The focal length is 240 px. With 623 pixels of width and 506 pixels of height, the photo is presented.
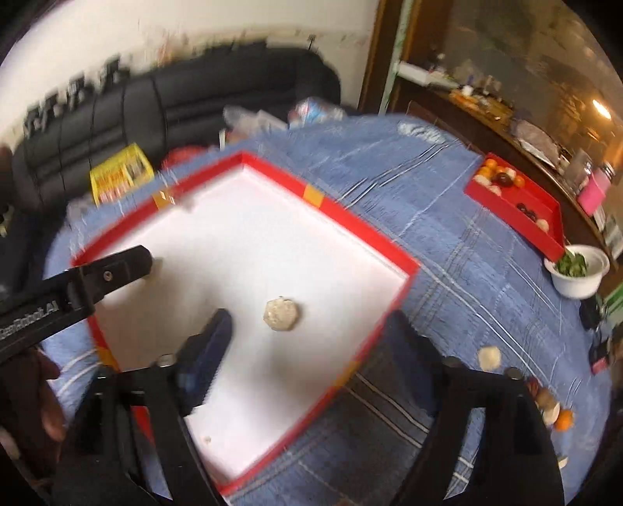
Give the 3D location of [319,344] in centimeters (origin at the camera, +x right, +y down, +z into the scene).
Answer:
(0.9, 7.4, 18.5)

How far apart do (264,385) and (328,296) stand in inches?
3.77

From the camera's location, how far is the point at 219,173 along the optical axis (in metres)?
0.285

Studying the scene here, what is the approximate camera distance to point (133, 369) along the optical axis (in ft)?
0.479

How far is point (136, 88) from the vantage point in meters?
0.632

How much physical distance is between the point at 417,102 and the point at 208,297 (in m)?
1.099

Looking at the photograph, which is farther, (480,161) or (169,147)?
(169,147)

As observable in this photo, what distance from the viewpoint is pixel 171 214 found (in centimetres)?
24.9

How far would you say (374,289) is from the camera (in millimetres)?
221

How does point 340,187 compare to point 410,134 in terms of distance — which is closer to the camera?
point 340,187

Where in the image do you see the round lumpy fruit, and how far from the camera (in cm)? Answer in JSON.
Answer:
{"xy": [281, 314], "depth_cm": 17.7}

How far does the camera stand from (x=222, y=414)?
0.142 m

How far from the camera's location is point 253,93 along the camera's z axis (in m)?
0.902

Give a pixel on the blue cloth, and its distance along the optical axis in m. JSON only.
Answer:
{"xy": [448, 234], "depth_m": 0.278}

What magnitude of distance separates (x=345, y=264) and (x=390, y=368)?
109mm

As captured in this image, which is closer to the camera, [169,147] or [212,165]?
[212,165]

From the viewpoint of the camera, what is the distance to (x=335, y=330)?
0.637 ft

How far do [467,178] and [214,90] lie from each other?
1.016m

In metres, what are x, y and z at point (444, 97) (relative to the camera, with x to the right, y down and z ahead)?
(0.514, -0.593, 0.651)
